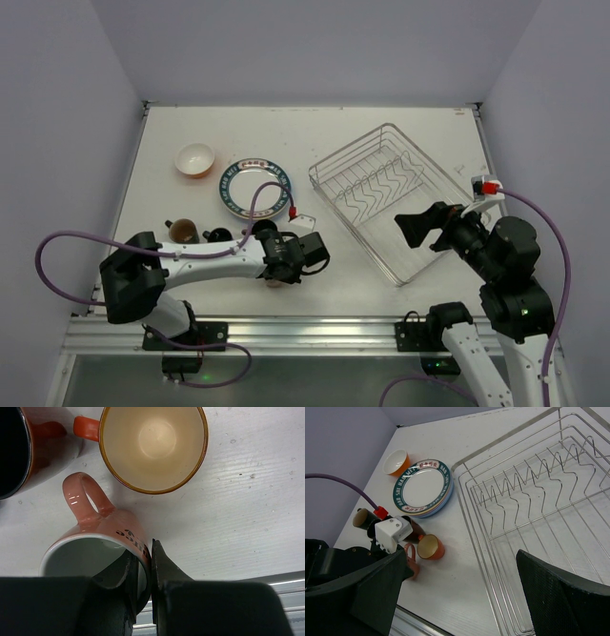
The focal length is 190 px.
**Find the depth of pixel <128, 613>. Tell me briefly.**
Looks like 0.083 m.

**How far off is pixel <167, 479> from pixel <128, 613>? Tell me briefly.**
I'd say 0.085 m.

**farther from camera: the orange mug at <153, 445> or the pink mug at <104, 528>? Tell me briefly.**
I think the orange mug.

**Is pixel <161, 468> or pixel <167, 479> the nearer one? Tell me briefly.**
That's pixel <167, 479>.

